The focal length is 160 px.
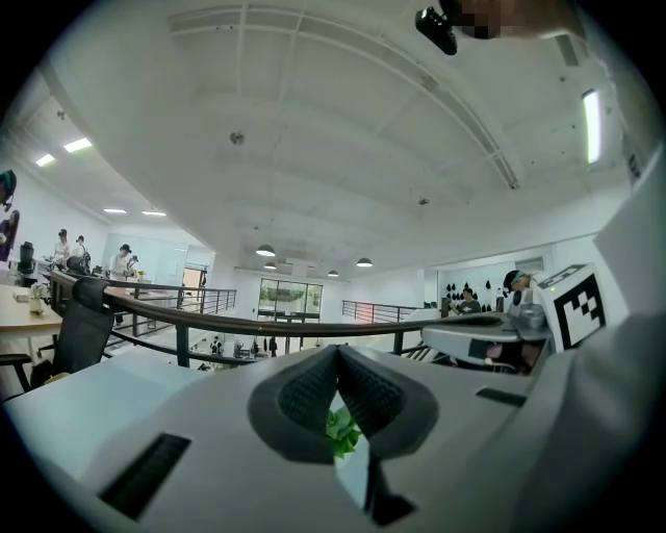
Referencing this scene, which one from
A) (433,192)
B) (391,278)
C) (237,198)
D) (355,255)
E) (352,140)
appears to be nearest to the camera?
(352,140)

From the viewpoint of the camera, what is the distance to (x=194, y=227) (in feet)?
8.481

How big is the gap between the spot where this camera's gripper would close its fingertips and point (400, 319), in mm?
5534

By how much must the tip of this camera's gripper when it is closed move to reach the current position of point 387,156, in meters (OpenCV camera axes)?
(0.959, -1.992, 2.205)

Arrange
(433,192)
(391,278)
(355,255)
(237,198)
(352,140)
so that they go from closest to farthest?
(352,140)
(433,192)
(237,198)
(391,278)
(355,255)

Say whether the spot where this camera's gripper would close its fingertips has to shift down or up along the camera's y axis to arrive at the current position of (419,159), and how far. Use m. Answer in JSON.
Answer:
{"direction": "up", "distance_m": 1.955}

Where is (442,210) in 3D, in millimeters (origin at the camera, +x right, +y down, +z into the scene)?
(2946, -1523, 3541)

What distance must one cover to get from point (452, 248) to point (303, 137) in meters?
3.961

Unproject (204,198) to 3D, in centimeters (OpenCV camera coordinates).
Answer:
(-267.7, -146.7, 260.9)

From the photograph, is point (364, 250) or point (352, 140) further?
point (364, 250)

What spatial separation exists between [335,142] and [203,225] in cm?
327.9

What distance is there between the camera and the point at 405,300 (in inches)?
193.38

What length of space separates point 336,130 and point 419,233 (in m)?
3.576

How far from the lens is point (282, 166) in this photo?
2.722 m

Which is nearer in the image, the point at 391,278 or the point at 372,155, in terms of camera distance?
the point at 372,155

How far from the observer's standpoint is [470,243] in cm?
285.6

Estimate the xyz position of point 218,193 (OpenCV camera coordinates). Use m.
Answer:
(-2.764, -1.820, 3.112)

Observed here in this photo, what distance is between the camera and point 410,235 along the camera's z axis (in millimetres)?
4567

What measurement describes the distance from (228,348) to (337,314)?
5.694m

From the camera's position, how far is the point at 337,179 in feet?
9.996

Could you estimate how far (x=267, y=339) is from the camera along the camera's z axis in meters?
7.380

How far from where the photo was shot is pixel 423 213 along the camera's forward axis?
12.497 ft

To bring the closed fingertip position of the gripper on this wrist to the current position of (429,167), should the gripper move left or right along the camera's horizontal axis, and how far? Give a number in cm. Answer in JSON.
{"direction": "right", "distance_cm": 177.7}

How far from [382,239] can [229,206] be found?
17.001ft

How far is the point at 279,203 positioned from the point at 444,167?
390.5 centimetres

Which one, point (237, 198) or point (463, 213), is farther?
point (237, 198)

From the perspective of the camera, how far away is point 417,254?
169.14 inches
